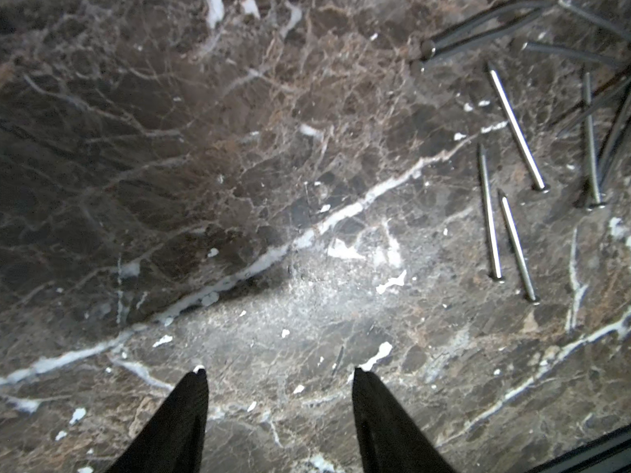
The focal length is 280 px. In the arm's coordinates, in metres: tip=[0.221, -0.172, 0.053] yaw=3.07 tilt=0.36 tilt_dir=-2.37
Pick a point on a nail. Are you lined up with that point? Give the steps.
Nail: at (539, 185)
Spot straight below the gripper: (261, 321)
Gap right in the image ≈ 0.154 m
Gap up in the image ≈ 0.059 m
Image right, in the arm's axes = (cos(yaw), sin(yaw)) = (cos(3.07), sin(3.07)) = (-0.997, 0.072)
Image up, in the arm's axes = (-sin(yaw), cos(yaw)) = (-0.072, -0.997)
Move = gap right · image right + gap up · image up = 0.154 · (-0.997, 0.072) + 0.059 · (-0.072, -0.997) = (-0.158, -0.048) m
New position = tip + move = (0.221, -0.172) + (-0.158, -0.048) = (0.063, -0.220) m
Distance to move = √((-0.158)² + (-0.048)²) = 0.165 m
Lined up (within 0.02 m)? 0.165 ≥ 0.02, so no
